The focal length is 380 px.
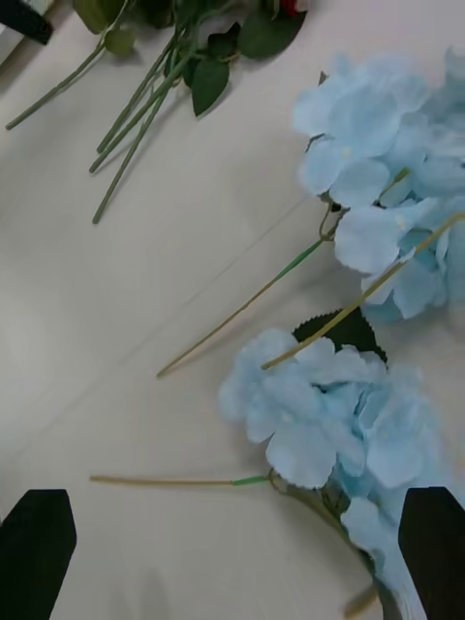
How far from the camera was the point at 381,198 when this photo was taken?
0.228 meters

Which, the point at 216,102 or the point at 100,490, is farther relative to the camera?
the point at 216,102

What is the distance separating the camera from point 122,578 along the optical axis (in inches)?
12.24

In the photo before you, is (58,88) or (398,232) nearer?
(398,232)

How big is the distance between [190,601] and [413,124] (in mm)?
359

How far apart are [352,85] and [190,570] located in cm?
35.2

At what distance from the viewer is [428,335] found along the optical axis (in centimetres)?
26.6

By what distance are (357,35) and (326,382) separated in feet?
1.050

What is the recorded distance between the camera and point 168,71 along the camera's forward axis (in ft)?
1.361

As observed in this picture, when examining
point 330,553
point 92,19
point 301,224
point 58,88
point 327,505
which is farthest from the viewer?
point 58,88

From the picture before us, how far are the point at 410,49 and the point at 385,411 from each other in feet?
1.001

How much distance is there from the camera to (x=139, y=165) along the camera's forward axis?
15.91 inches

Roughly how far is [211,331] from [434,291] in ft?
0.566

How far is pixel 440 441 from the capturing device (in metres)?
0.249

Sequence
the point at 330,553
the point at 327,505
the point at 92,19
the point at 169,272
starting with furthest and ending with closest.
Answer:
the point at 92,19 → the point at 169,272 → the point at 330,553 → the point at 327,505

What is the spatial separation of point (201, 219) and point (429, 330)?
0.215 metres

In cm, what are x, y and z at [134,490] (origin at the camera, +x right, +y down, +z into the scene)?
(-8.0, 15.4, 32.4)

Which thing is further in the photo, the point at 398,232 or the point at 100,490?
the point at 100,490

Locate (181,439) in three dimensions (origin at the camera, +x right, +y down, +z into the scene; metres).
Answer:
(-0.038, 0.107, 0.318)

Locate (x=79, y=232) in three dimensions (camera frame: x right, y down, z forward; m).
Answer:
(-0.162, -0.086, 0.415)

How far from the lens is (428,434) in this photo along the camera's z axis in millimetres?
220

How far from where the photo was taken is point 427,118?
21.9cm

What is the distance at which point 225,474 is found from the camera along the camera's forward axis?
0.977ft
